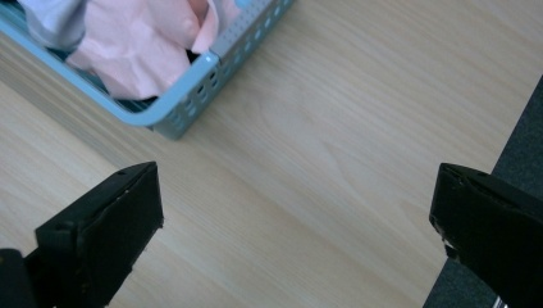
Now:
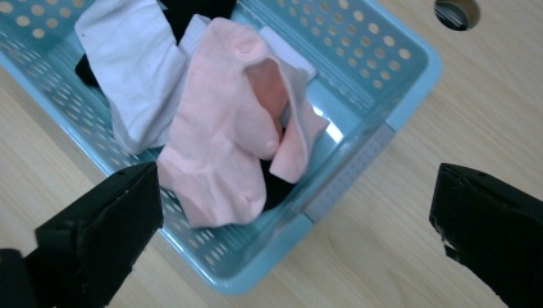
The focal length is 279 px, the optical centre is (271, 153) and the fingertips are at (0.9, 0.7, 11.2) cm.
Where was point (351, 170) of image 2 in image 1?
[251, 8]
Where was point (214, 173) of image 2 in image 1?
[137, 57]
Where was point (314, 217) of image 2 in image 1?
[219, 51]
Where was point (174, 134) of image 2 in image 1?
[92, 22]
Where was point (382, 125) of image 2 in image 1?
out of view
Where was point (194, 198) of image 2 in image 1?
[115, 75]
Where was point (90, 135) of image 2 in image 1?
out of view
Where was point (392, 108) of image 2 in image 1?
out of view
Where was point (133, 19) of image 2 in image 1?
out of view
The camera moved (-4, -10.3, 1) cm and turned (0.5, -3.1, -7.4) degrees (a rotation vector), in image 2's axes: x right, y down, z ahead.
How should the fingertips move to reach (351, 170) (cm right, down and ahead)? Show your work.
Match in image 1: (251, 8)
Lens distortion: small
Without the rotation = (251, 8) rotated by (-0.5, 3.1, 7.4) degrees = (285, 11)
Disparity in y = 11 − 170 = -159 px
Pixels from centre = 11 − 153 = -142 px
Depth = (focal length × move down − pixels from centre × move ahead) / disparity = (279 × (-10.3) − (-142) × 1) / (-159) = (-2873.7 − (-142)) / (-159) = -2731.7 / (-159) = 17.2 cm
Right of the camera = (x − centre x) × depth / focal length = (351 − 271) × 17.2 / 279 = 4.9 cm
Down from the camera = (y − centre y) × depth / focal length = (170 − 153) × 17.2 / 279 = 1.0 cm
From the fingertips = (right, down, depth) − fingertips = (4.9, 1.0, 17.2) − (0.9, 0.7, 11.2) = (4.0, 0.3, 6.0) cm
If I closed now, would that point be between the fingertips? no
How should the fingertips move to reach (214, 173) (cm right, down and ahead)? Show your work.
Match in image 1: (137, 57)
Lens distortion: small
Without the rotation = (137, 57) rotated by (-0.5, 3.1, 7.4) degrees = (168, 47)
Disparity in y = 47 − 173 = -126 px
Pixels from centre = 47 − 153 = -106 px
Depth = (focal length × move down − pixels from centre × move ahead) / disparity = (279 × (-10.3) − (-106) × 1) / (-126) = (-2873.7 − (-106)) / (-126) = -2767.7 / (-126) = 22.0 cm
Right of the camera = (x − centre x) × depth / focal length = (214 − 271) × 22.0 / 279 = -4.5 cm
Down from the camera = (y − centre y) × depth / focal length = (173 − 153) × 22.0 / 279 = 1.6 cm
From the fingertips = (right, down, depth) − fingertips = (-4.5, 1.6, 22.0) − (0.9, 0.7, 11.2) = (-5.4, 0.9, 10.8) cm
If I closed now, would that point be between the fingertips? no
